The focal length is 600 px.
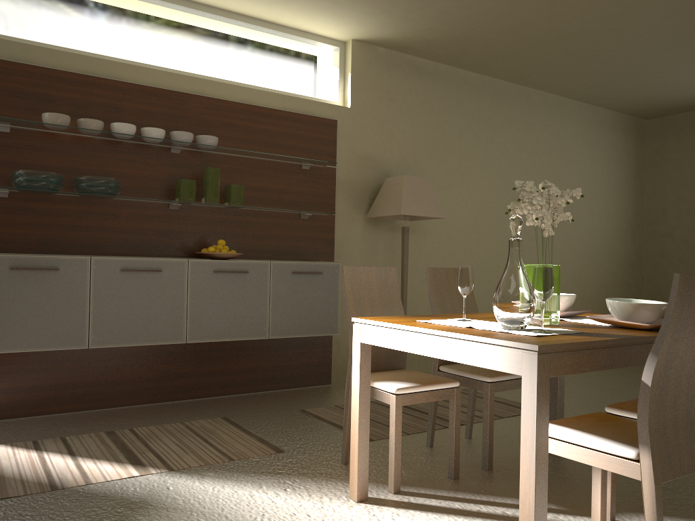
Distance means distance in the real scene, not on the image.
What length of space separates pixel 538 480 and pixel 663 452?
386 millimetres

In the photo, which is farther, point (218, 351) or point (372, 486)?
point (218, 351)

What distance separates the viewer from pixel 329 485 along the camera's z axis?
2780 mm

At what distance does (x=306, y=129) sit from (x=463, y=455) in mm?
2892

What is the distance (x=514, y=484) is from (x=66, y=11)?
406 cm

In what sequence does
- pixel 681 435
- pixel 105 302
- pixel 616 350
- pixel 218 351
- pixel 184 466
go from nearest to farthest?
pixel 681 435 → pixel 616 350 → pixel 184 466 → pixel 105 302 → pixel 218 351

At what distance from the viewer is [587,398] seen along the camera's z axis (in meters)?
4.79

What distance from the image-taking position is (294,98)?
16.2ft

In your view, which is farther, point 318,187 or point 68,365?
point 318,187

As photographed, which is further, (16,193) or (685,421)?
(16,193)

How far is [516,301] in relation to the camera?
7.07 ft

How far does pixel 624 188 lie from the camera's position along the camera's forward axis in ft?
24.8

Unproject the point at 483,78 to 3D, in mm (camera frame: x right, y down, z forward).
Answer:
(1392, -1864, 6157)

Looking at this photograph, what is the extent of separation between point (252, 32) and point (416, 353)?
3.54 meters

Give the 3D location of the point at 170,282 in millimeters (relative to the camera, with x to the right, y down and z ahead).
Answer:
(-1174, 146, 3997)

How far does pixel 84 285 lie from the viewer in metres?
3.70

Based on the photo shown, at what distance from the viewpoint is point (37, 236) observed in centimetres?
386

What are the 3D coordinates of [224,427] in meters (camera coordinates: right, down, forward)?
(-0.75, 1.03, 3.70)

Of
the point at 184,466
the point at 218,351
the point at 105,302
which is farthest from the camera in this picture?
the point at 218,351

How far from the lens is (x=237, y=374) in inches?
182

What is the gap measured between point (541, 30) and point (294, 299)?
3.00m

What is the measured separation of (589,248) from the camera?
7157 millimetres

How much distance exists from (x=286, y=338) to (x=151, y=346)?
3.54 feet
